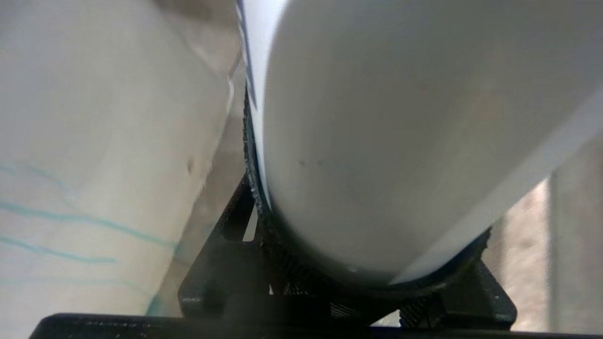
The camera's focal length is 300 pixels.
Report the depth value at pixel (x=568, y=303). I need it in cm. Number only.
28.9

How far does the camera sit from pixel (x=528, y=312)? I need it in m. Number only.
0.285

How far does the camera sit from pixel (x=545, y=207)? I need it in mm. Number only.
323

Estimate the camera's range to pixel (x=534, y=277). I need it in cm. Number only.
29.7

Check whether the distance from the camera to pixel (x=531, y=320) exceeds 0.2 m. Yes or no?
yes

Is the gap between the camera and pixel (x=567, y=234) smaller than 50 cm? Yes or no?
yes

